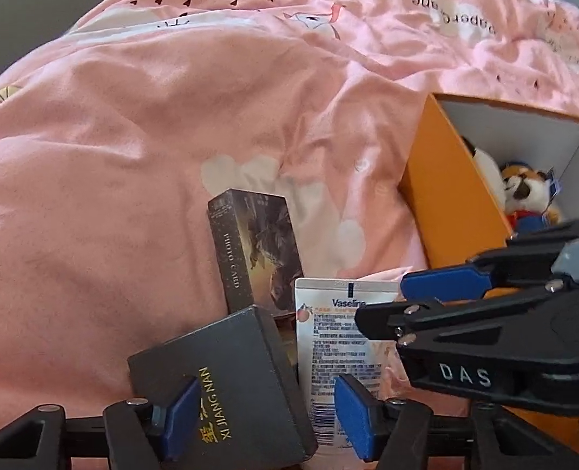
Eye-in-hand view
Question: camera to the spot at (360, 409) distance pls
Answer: about 10.8 centimetres

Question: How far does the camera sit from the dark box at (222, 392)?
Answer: about 17.1 centimetres

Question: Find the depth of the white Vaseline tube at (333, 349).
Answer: about 21.3 centimetres

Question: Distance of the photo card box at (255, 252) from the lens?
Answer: about 25.9 centimetres

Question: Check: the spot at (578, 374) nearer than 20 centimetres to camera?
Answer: yes

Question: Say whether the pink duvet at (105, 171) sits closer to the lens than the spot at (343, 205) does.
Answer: yes

